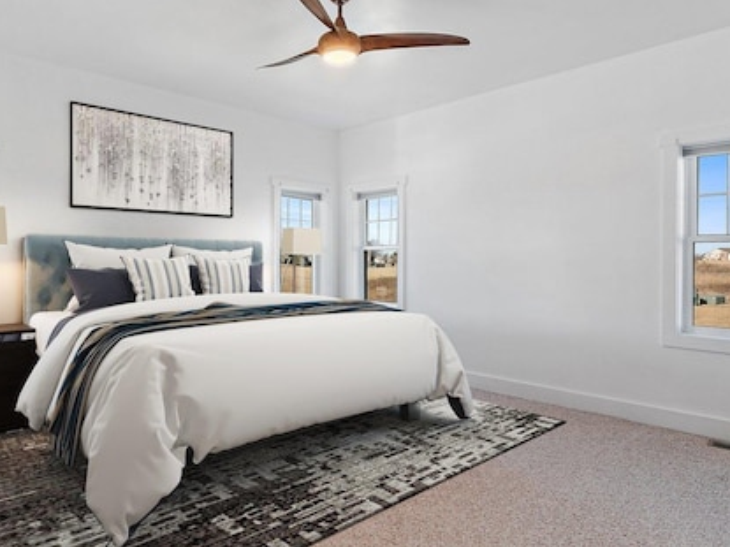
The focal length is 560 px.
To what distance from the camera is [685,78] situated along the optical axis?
3859mm

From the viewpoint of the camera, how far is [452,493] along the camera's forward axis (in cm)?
272

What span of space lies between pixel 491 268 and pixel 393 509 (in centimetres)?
279

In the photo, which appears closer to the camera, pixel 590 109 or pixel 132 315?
pixel 132 315

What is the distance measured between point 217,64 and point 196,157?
104cm

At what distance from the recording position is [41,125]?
3928 millimetres

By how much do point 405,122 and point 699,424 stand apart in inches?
136

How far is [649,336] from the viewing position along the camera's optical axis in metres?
4.06

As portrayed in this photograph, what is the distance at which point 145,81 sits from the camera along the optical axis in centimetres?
441

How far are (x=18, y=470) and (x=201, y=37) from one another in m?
2.79

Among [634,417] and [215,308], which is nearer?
[215,308]

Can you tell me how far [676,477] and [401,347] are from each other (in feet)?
5.04

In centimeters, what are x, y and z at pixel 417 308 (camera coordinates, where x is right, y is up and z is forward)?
(49, -33, 546)

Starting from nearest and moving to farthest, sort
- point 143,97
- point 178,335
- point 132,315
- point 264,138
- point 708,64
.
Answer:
point 178,335, point 132,315, point 708,64, point 143,97, point 264,138

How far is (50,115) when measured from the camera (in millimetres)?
3972

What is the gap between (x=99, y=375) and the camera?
7.77ft

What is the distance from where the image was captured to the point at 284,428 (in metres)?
2.78

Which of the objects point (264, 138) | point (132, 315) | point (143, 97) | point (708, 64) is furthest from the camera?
point (264, 138)

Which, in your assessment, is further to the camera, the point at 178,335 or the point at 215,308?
the point at 215,308

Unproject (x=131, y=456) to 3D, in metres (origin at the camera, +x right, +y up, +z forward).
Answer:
(-0.92, -0.72, 2.15)

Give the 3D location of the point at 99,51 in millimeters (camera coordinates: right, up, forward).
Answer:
(-1881, 1568, 3772)

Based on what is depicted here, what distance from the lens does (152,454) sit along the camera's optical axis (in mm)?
2173

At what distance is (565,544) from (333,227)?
14.0ft
